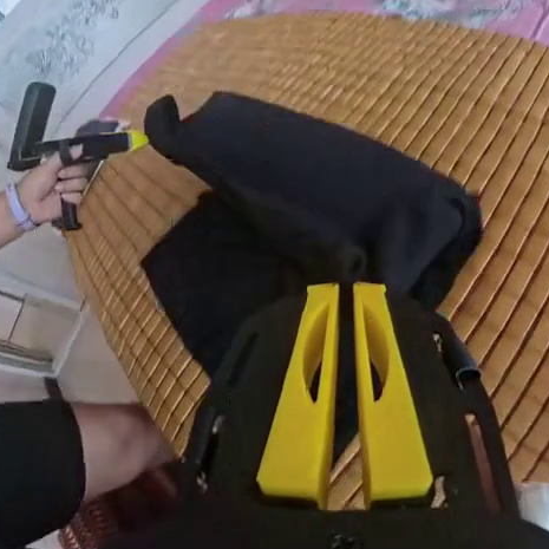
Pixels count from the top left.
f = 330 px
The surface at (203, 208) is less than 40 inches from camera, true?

yep

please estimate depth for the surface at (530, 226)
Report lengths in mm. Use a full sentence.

The distance from the camera to the surface at (530, 226) is 286 millimetres.

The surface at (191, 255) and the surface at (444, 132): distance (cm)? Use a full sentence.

In the real scene, the surface at (191, 255) and the surface at (444, 132) are separated by 41.8 centimetres, point to point.

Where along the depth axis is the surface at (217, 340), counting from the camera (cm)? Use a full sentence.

The estimated depth of the surface at (217, 340) from the camera is 44.0 centimetres.

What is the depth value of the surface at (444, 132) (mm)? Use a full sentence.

The surface at (444, 132) sits 386 millimetres from the camera.

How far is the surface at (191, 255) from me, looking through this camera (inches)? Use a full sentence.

The z-distance from the camera to the surface at (191, 255) is 20.6 inches.

